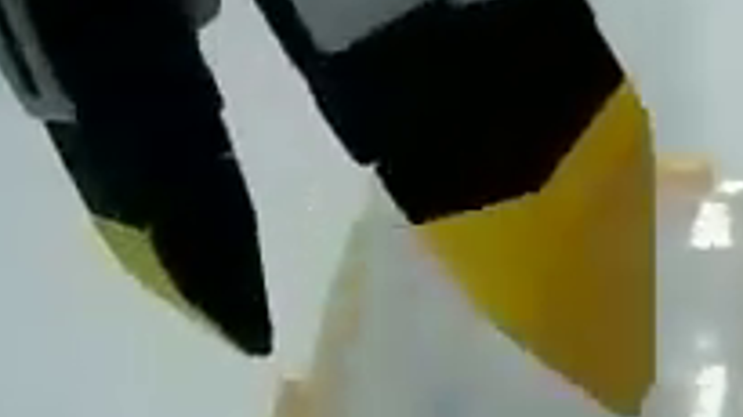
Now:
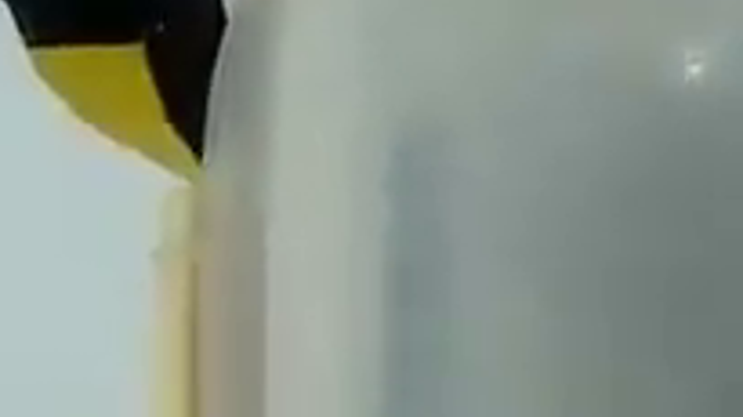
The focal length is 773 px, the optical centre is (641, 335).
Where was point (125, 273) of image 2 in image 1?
out of view
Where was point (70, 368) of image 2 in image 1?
out of view
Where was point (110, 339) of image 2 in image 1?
out of view
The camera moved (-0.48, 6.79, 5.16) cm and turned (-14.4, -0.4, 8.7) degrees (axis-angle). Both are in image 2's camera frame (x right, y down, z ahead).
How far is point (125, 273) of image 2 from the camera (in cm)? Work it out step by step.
Same point in image 1: out of view, so can't triangulate
Depth ≈ 18.8 cm
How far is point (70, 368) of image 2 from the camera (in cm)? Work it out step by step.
Same point in image 1: out of view, so can't triangulate
Depth ≈ 18.9 cm
